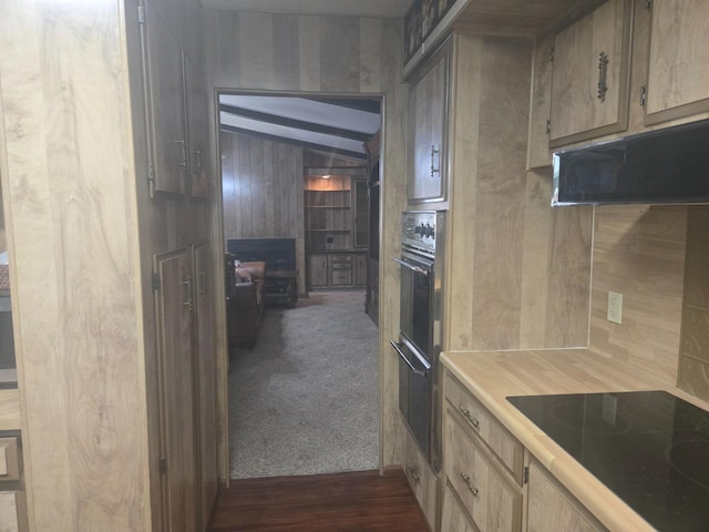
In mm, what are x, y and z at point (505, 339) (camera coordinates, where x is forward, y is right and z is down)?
(2012, 656, 320)

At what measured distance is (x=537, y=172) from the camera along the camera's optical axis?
76.5 inches

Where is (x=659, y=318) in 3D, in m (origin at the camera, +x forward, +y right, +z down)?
(1.56, 1.03, 0.18)

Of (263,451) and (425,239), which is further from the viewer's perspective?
(263,451)

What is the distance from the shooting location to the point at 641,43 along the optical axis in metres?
1.28

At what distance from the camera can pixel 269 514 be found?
7.89 feet

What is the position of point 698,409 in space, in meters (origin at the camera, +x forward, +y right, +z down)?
(1.35, 1.00, 0.42)

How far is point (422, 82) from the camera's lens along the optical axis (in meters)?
2.26

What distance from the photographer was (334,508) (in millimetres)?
2465

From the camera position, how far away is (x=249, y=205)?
8.70 meters

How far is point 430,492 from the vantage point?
219 centimetres

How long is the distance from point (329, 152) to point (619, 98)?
7.62 metres

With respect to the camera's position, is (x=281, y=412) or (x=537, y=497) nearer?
(x=537, y=497)

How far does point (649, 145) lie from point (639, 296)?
34.7 inches

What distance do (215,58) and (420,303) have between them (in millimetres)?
1656

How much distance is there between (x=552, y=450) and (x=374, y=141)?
534 cm

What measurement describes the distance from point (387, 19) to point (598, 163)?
182 cm

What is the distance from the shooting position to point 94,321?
1.34 m

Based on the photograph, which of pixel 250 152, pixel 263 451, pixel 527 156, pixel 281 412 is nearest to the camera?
pixel 527 156

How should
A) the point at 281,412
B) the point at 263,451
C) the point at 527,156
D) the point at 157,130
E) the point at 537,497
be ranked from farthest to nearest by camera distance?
the point at 281,412
the point at 263,451
the point at 527,156
the point at 157,130
the point at 537,497

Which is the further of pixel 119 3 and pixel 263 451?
pixel 263 451

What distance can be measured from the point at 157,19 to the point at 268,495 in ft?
7.65

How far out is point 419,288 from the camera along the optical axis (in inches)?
88.6
